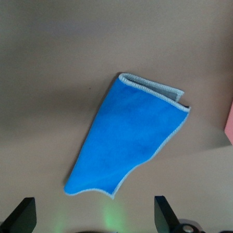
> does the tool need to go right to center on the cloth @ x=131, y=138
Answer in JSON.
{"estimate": true}
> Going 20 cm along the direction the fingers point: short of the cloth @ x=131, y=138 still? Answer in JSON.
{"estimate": false}
